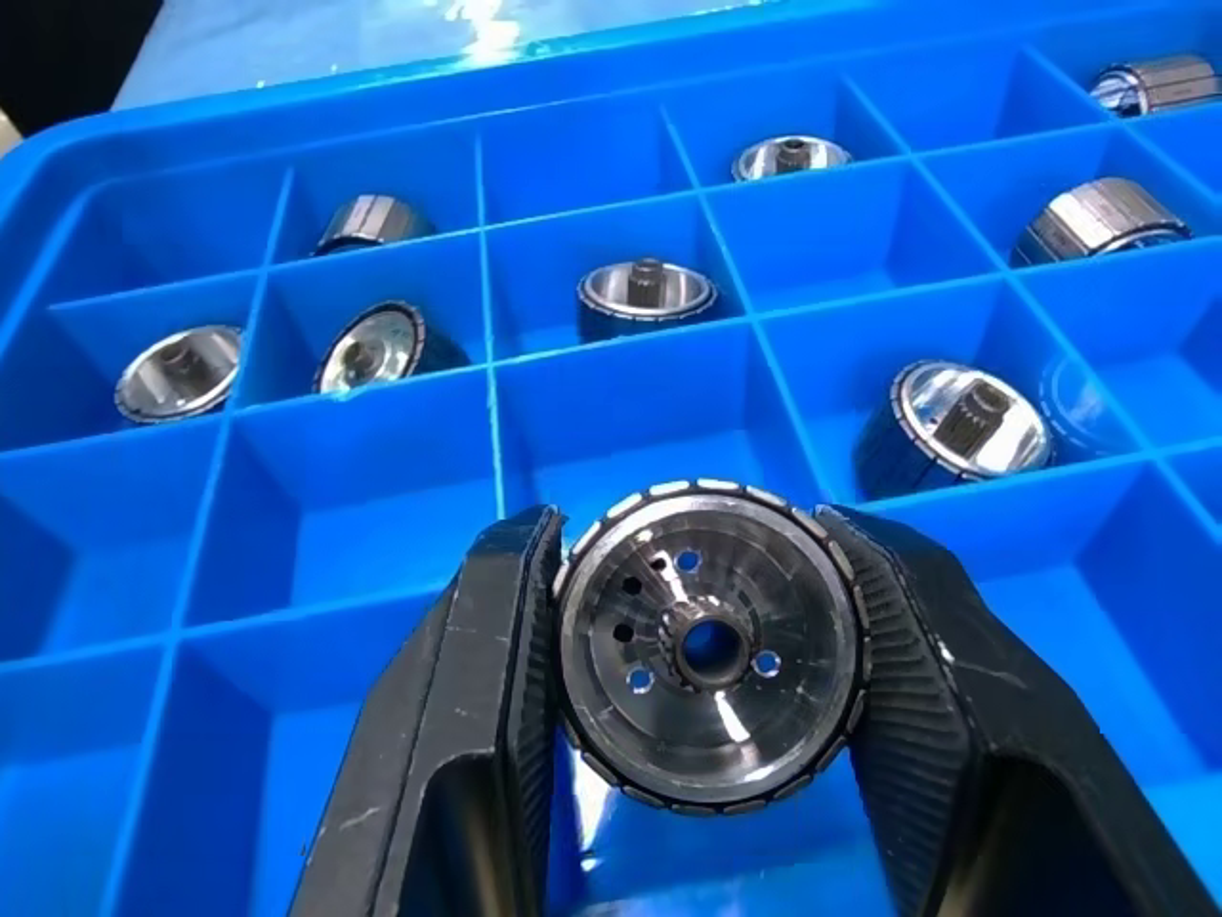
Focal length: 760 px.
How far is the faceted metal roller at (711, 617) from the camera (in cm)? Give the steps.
True size ≈ 3.5 cm
Edge pixels: (708, 480), (716, 810)
Size in the image = √((716 - 708)² + (810 - 480)²) = 330 px
Distance = focal length · true size / size in the image = 760 · 3.5 / 330 = 8.1 cm
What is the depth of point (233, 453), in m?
0.14
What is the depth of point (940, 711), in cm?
6.4
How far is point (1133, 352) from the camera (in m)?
0.17
